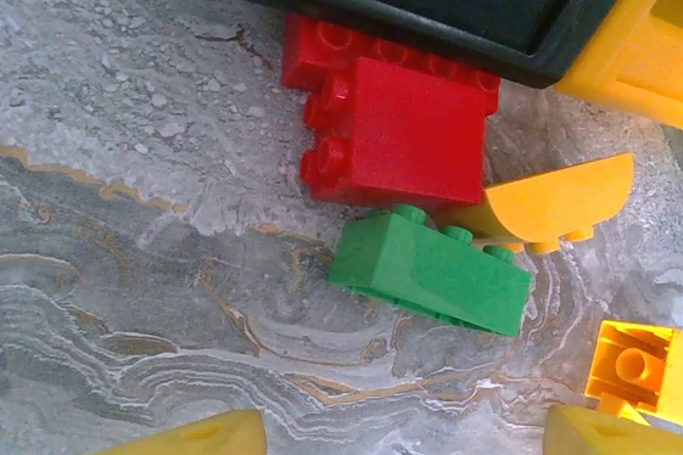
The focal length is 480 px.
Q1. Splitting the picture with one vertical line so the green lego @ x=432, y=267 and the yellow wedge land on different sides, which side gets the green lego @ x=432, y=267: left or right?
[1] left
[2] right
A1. 1

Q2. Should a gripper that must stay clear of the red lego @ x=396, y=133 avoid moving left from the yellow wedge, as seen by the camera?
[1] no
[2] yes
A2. 2

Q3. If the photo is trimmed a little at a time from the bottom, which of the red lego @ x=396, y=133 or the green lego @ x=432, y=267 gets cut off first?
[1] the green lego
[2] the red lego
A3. 1

